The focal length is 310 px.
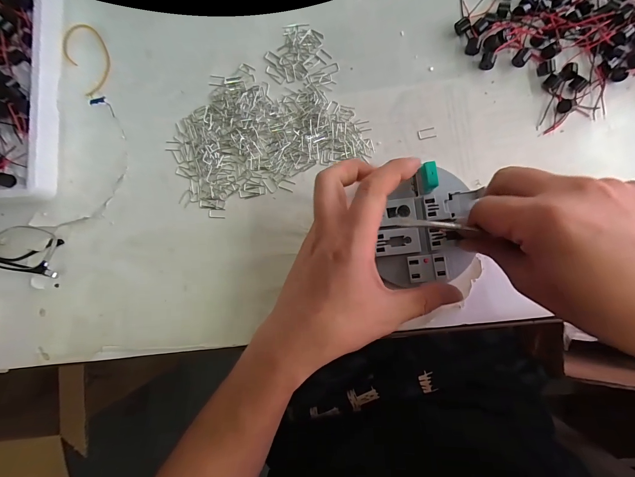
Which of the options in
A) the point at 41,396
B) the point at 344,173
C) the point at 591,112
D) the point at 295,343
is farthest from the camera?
the point at 41,396

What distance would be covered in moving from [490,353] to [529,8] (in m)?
0.36

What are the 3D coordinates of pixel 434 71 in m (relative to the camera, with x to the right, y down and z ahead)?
(0.107, -0.153, 0.280)

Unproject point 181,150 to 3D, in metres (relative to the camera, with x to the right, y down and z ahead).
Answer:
(-0.128, -0.082, 0.288)

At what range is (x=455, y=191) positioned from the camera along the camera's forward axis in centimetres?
25.1

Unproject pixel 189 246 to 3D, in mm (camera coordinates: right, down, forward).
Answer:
(-117, 7, 278)

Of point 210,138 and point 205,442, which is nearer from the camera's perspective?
point 205,442

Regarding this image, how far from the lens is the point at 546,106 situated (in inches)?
10.63

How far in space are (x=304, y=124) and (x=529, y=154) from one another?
0.20m

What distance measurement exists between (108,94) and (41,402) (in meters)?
1.01

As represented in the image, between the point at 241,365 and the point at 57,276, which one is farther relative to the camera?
the point at 57,276

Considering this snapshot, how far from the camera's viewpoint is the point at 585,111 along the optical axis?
0.27 metres

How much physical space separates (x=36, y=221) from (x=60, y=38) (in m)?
0.18

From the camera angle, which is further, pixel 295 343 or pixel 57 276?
pixel 57 276

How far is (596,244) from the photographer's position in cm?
14.7

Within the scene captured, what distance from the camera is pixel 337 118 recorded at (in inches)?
11.03

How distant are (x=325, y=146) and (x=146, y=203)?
174mm

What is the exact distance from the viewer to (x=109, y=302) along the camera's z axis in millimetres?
276

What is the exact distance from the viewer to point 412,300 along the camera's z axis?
0.701 feet

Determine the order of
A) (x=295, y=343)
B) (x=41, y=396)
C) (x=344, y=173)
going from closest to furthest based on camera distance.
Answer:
1. (x=295, y=343)
2. (x=344, y=173)
3. (x=41, y=396)

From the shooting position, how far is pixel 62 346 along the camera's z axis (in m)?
0.28

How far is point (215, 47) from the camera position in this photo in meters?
0.30

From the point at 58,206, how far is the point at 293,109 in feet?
0.79
